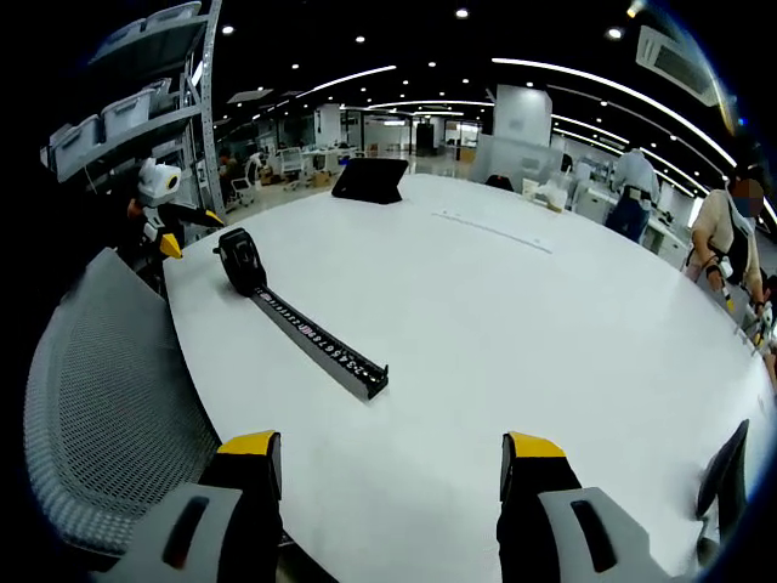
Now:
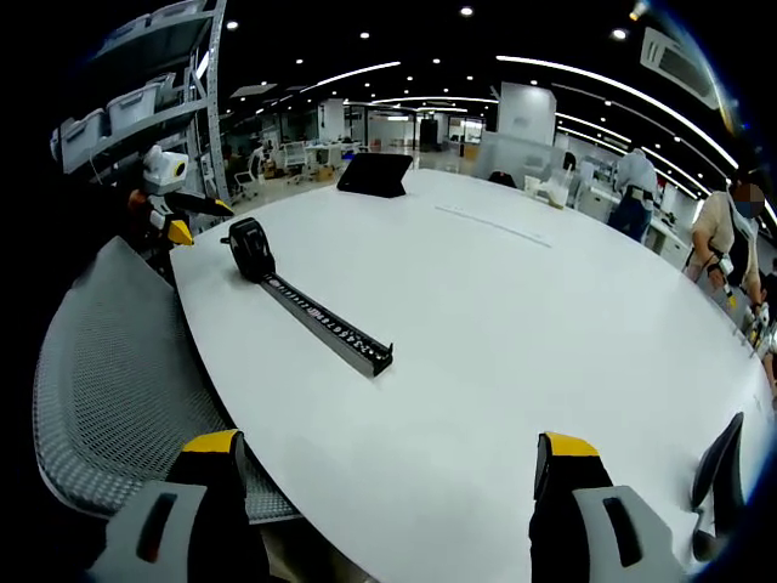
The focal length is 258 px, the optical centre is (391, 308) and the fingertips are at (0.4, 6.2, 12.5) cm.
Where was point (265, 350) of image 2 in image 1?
[255, 370]
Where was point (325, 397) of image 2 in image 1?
[318, 422]
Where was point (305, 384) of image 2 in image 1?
[296, 407]
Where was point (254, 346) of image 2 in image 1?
[244, 366]
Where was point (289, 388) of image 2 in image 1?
[280, 411]
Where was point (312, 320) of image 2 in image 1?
[303, 337]
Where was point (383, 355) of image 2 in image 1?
[377, 377]
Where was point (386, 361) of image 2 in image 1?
[381, 383]
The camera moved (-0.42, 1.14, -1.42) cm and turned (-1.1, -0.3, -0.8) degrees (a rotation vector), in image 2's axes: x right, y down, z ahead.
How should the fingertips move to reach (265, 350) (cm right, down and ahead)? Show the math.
In image 1: (255, 370)
Lens distortion: too large to triangulate
Depth ≈ 24.1 cm
Right of the camera ≈ -13.0 cm
Down from the camera ≈ 4.3 cm
From the fingertips = (right, down, depth) - fingertips = (-13.0, 4.3, 24.1) - (0.4, 6.2, 12.5) = (-13.4, -1.9, 11.6) cm
Would the fingertips close on that exact spot? no
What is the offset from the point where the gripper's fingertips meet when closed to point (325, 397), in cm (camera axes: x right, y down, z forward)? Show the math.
In image 1: (318, 422)
Lens distortion: too large to triangulate
Depth ≈ 20.3 cm
Right of the camera ≈ -5.5 cm
Down from the camera ≈ 7.5 cm
From the fingertips = (right, down, depth) - fingertips = (-5.5, 7.5, 20.3) - (0.4, 6.2, 12.5) = (-5.9, 1.3, 7.8) cm
Would the fingertips close on that exact spot? no
